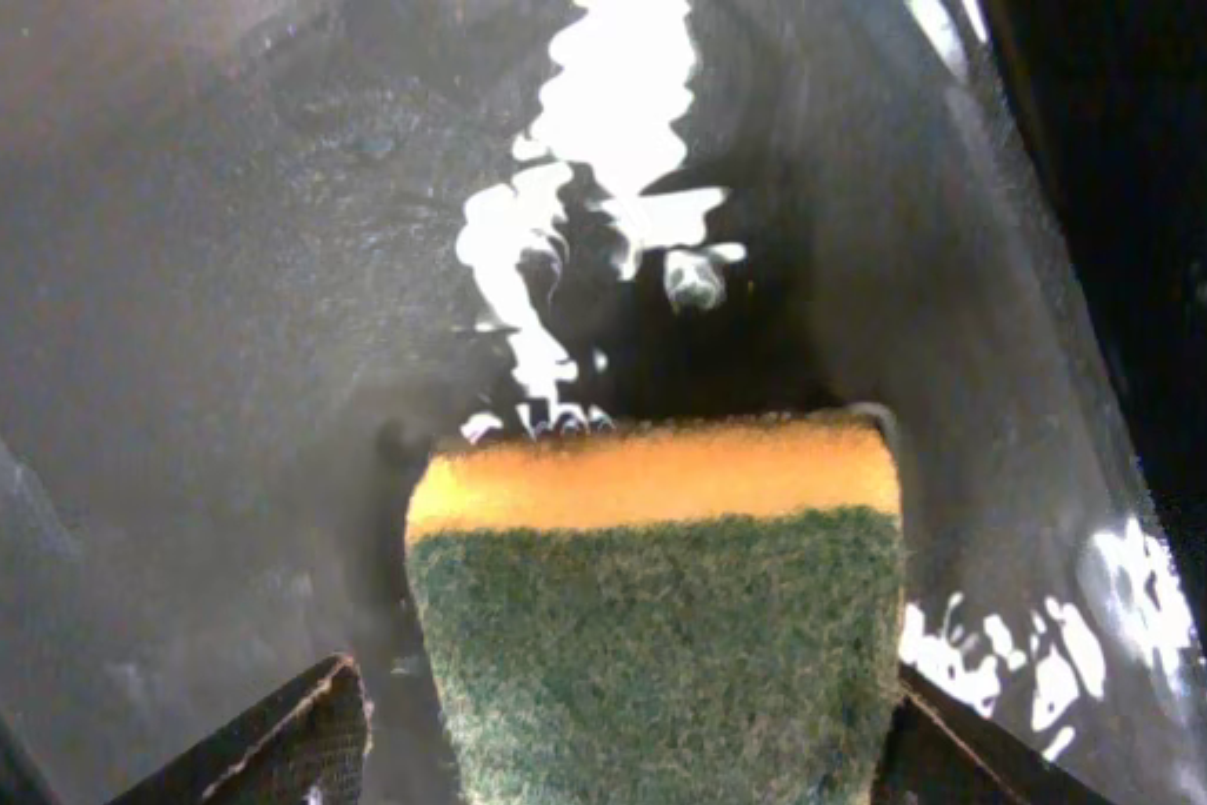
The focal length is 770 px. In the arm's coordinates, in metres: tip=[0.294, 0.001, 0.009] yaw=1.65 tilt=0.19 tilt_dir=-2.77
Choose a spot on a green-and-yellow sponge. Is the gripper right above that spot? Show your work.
Green-and-yellow sponge: at (652, 615)
Spot straight below the gripper: (608, 700)
Offset right in the picture ≈ 0.005 m
Offset up in the picture ≈ 0.018 m
Picture right, in the arm's axes = (cos(yaw), sin(yaw)) = (cos(1.65), sin(1.65)) = (-0.079, 0.997)
Picture up, in the arm's axes = (-sin(yaw), cos(yaw)) = (-0.997, -0.079)
Move = offset right × picture right + offset up × picture up = 0.005 × (-0.079, 0.997) + 0.018 × (-0.997, -0.079) = (-0.018, 0.004) m
New position = tip + move = (0.294, 0.001) + (-0.018, 0.004) = (0.276, 0.005) m
Length of the move = √((-0.018)² + 0.004²) = 0.018 m
Lined up (within 0.02 m)? 0.018 < 0.02, so yes
